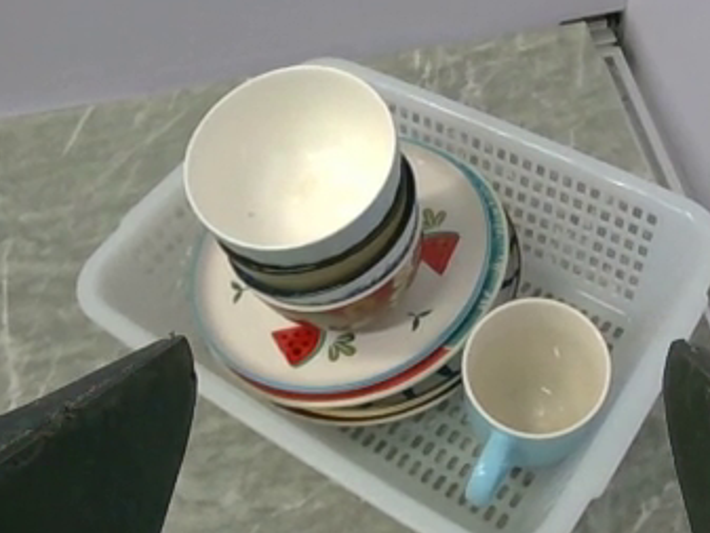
Input: Find a cream bowl. Give the pixel, then the depth in meters.
Output: (x=291, y=169), 0.463 m
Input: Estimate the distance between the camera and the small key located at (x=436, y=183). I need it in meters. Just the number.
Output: not in frame
